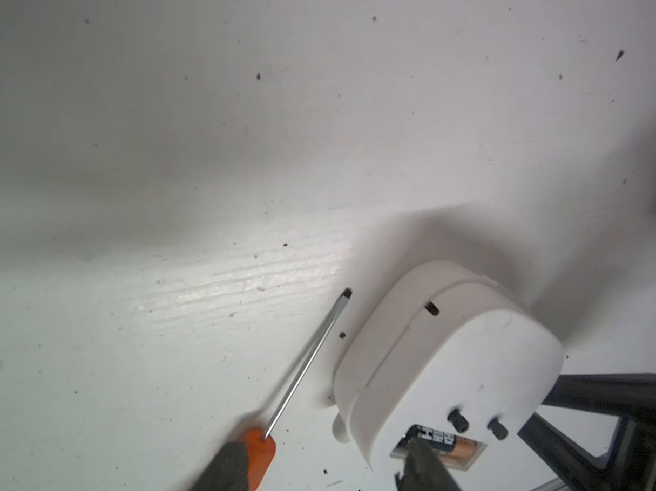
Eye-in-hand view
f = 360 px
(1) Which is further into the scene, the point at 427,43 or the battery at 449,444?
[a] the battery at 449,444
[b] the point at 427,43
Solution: a
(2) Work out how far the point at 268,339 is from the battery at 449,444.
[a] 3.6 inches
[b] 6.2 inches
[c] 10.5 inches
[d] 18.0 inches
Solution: a
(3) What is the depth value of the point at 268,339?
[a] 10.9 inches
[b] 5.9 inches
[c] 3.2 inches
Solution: b
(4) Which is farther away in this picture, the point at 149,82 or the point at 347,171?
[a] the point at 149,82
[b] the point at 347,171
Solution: b
